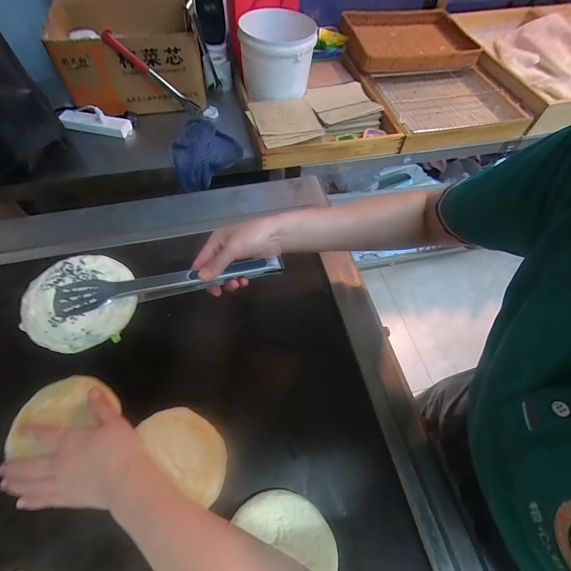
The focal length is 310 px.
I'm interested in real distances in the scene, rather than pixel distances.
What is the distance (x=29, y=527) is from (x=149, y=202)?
494mm

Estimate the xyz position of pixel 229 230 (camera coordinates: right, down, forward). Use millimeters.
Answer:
(-73, -72, 405)

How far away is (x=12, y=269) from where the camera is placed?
517mm

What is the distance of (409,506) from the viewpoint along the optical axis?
37.1 cm

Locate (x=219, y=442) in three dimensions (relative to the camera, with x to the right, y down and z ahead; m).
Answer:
(-0.080, 0.188, 0.380)

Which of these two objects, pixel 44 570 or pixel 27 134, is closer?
pixel 44 570

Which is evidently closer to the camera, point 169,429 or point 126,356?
point 169,429

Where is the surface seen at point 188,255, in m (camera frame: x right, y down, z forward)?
(-0.165, -0.053, 0.535)

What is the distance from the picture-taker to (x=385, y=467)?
39.2cm

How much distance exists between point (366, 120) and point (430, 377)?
1078 mm

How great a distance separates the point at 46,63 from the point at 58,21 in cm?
19.1

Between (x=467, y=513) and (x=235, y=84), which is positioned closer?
(x=467, y=513)

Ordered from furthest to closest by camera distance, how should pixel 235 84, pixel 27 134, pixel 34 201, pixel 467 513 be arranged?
pixel 235 84 > pixel 34 201 > pixel 27 134 > pixel 467 513

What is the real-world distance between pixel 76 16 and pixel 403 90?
3.625ft

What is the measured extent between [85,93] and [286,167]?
65.2 cm

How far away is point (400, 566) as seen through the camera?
13.53 inches

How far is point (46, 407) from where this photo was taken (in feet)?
1.28

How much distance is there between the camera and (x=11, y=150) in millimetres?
763

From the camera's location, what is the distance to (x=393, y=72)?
1.01 metres

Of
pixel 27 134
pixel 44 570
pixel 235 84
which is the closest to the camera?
pixel 44 570

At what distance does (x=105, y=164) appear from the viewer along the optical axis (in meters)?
1.01

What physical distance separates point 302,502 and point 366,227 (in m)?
0.34

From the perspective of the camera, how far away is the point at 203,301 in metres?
0.48
